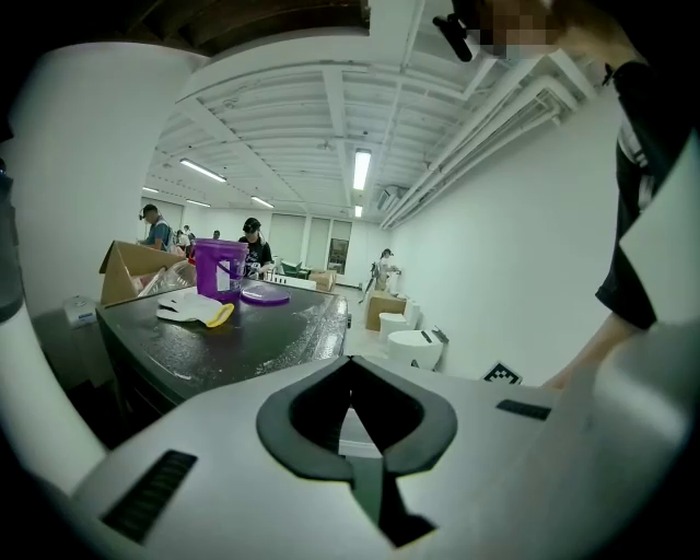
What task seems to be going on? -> It isn't clear, but it may involve the bucket, lid and glove on the dark wet-looking surface.
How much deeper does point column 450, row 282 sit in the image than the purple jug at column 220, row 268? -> about 1.57 m
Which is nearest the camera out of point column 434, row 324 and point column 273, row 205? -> point column 434, row 324
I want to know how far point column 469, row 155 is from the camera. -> about 1.34 m
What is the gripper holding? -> Nothing that can be seen.
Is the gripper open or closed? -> The gripper's jaws look closed or nearly closed, with their tips meeting.
